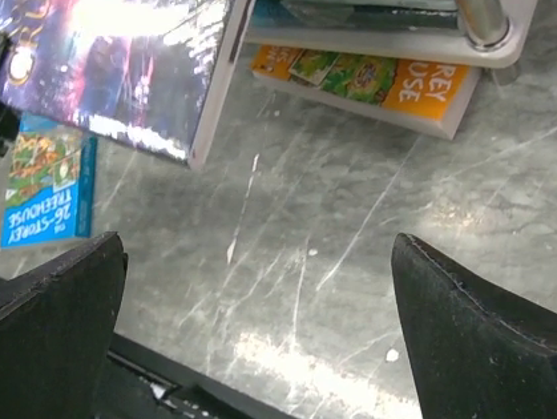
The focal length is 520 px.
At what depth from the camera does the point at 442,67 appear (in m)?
0.40

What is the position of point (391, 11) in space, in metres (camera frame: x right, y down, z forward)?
(0.078, -0.138, 0.356)

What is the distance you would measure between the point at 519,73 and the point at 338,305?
231 millimetres

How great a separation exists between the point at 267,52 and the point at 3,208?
46.2 centimetres

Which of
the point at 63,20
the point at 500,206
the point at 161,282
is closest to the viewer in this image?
the point at 63,20

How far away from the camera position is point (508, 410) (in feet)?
0.25

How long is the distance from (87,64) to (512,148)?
0.30 meters

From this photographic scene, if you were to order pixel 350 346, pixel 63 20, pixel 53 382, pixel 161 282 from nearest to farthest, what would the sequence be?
pixel 53 382 < pixel 63 20 < pixel 350 346 < pixel 161 282

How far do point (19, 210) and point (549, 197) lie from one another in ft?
1.93

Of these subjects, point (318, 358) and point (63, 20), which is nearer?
point (63, 20)

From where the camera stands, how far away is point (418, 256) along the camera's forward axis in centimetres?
12.4

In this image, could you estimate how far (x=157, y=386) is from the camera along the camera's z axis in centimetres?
51.3

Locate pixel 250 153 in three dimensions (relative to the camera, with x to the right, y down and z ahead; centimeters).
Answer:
(-2.8, -5.5, 51.4)

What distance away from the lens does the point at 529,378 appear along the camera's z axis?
70 mm

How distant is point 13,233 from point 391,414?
1.626 ft

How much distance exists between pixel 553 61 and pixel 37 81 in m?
0.37

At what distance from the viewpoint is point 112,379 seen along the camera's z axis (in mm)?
544

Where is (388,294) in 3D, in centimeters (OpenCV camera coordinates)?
(8.6, 6.6, 41.4)

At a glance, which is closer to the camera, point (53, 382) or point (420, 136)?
point (53, 382)

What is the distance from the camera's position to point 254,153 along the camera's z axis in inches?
20.10

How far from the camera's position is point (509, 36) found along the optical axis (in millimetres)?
338

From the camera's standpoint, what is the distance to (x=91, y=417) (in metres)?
0.54

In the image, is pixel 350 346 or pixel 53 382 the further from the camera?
pixel 350 346
